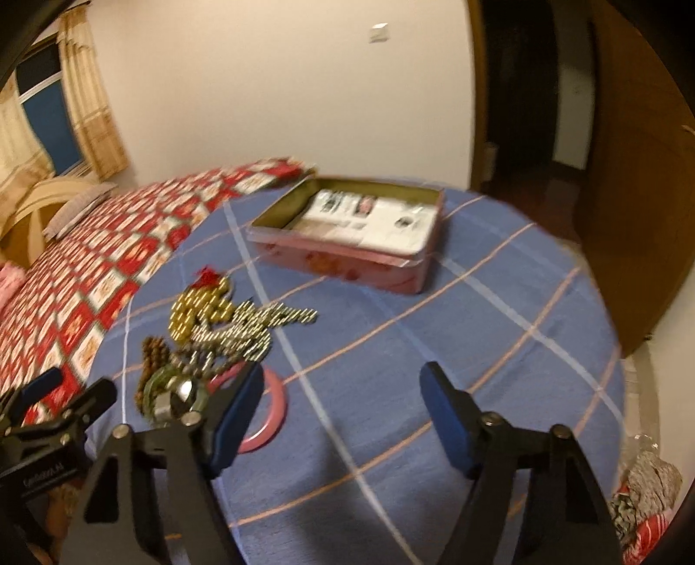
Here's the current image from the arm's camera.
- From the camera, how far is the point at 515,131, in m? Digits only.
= 1.851
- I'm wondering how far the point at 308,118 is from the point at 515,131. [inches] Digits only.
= 84.5
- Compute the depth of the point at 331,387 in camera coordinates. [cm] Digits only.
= 18.8
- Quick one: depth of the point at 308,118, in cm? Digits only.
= 125.2
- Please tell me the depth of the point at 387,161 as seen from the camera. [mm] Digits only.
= 1304
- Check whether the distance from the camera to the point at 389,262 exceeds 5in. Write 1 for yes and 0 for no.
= 1
